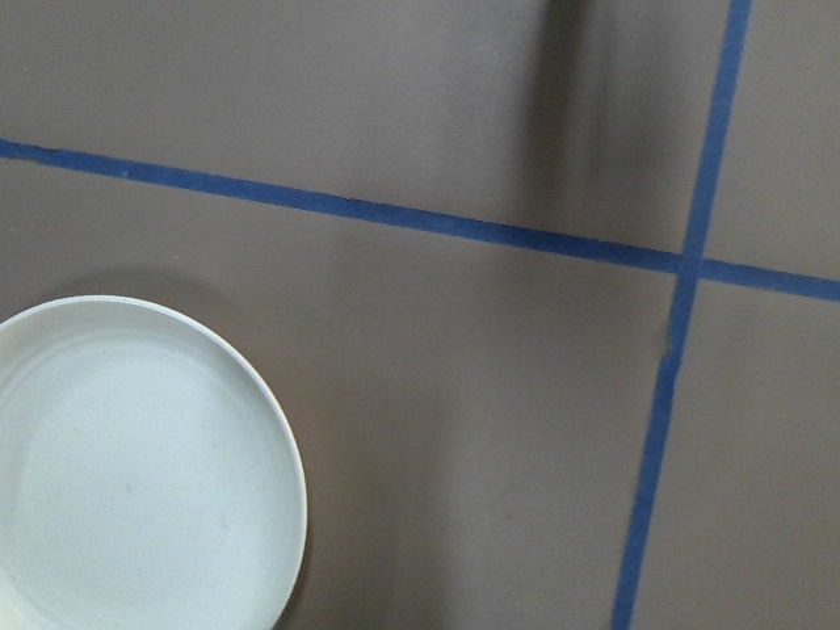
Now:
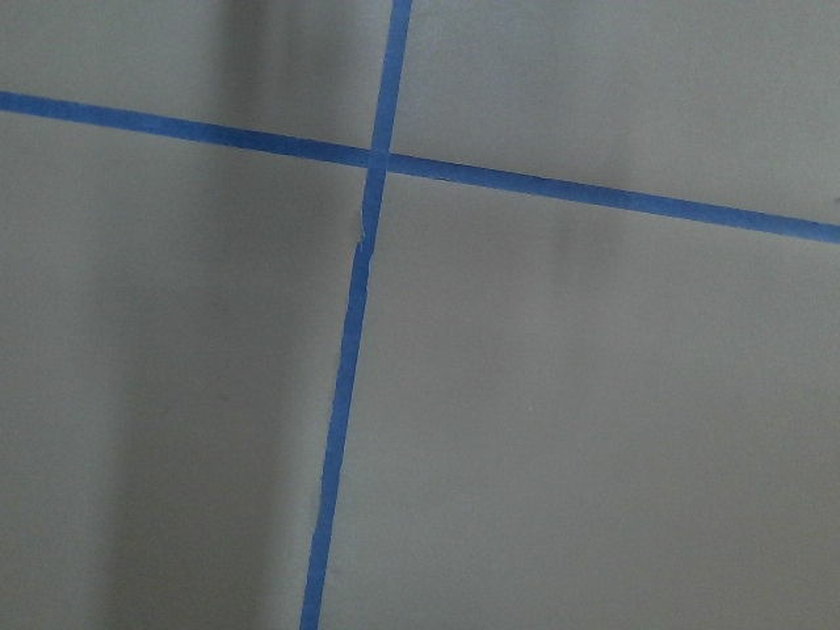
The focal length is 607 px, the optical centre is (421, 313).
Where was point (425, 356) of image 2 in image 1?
[735, 485]
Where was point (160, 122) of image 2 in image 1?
[455, 224]
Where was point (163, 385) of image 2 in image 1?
[444, 501]
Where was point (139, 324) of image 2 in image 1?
[423, 435]
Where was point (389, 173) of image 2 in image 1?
[701, 280]
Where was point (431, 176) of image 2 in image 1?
[749, 284]
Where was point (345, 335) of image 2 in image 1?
[645, 457]
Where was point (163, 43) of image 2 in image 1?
[461, 141]
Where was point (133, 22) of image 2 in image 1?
[431, 120]
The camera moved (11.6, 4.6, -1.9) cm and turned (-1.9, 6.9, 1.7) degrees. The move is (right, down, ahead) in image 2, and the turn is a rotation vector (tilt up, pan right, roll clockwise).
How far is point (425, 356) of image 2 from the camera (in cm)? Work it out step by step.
In image 1: (735, 485)
Lens distortion: small
With the camera's turn undone = (735, 485) rotated by (1.9, -6.9, -1.7) degrees = (650, 447)
Disparity in x = 650 - 425 = 225 px
Pixels from centre = 650 - 421 = 229 px
Depth = (focal length × move right - pixels from centre × move ahead) / disparity = (607 × 11.6 - 229 × (-1.9)) / 225 = (7041.2 - (-435.1)) / 225 = 7476.3 / 225 = 33.2 cm
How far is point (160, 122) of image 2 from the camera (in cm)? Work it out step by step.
In image 1: (455, 224)
Lens distortion: small
With the camera's turn undone = (455, 224) rotated by (1.9, -6.9, -1.7) degrees = (379, 203)
Disparity in x = 379 - 160 = 219 px
Pixels from centre = 379 - 421 = -42 px
Depth = (focal length × move right - pixels from centre × move ahead) / disparity = (607 × 11.6 - (-42) × (-1.9)) / 219 = (7041.2 - 79.8) / 219 = 6961.4 / 219 = 31.8 cm
